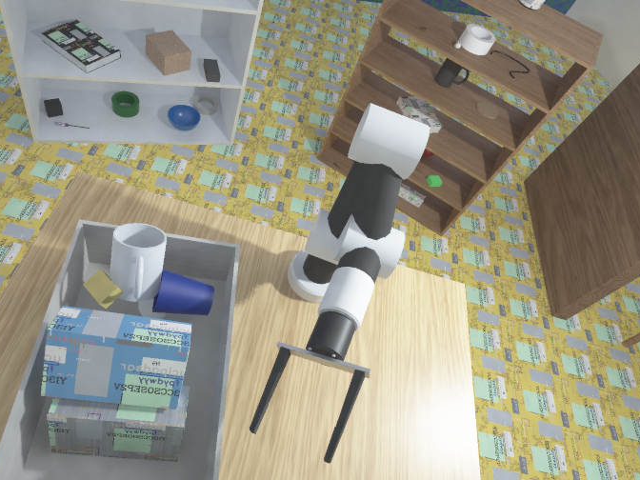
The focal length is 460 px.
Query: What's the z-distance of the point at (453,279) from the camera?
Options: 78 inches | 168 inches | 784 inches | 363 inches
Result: 78 inches
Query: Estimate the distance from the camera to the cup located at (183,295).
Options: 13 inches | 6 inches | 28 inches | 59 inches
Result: 28 inches
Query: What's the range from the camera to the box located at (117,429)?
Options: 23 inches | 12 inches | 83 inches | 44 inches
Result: 23 inches
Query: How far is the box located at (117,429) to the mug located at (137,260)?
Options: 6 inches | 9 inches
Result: 9 inches
